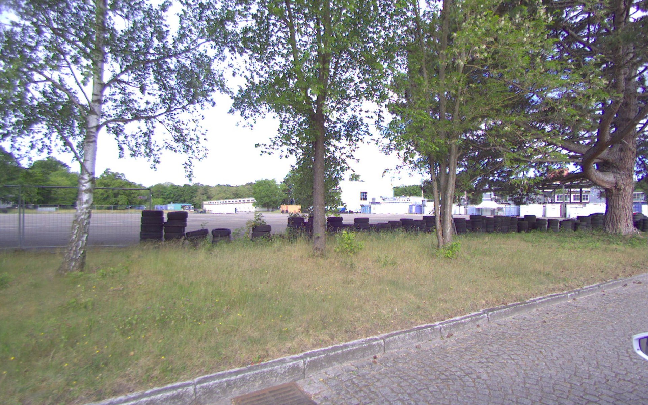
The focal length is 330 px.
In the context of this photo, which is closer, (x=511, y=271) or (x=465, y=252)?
(x=511, y=271)

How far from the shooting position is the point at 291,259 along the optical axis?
708cm

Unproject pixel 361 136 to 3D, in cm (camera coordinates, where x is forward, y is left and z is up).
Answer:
(906, -95, 179)

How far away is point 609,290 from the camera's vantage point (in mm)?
6461

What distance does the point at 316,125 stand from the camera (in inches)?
306

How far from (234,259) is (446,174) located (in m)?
5.77

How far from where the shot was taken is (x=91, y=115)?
20.2 feet

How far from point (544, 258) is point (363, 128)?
5.29 metres

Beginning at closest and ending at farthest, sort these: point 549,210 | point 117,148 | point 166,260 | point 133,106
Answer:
1. point 166,260
2. point 117,148
3. point 133,106
4. point 549,210

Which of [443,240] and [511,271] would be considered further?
[443,240]

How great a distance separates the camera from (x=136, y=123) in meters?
7.83

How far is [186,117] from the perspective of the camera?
28.2ft

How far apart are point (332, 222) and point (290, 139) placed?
5.42 m

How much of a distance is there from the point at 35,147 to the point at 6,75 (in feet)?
11.7

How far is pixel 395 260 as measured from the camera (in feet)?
24.3

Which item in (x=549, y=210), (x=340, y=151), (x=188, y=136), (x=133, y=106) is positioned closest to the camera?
(x=133, y=106)

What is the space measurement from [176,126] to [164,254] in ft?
9.91

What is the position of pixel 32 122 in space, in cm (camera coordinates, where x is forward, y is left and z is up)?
(640, 566, 152)

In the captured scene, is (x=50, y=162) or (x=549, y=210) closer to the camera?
(x=50, y=162)

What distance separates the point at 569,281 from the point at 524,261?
0.89 m

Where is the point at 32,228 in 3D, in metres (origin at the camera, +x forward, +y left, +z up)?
(17.60, 15.55, -1.21)

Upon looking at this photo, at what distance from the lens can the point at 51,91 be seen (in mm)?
6397

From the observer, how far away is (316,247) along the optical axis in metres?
7.73
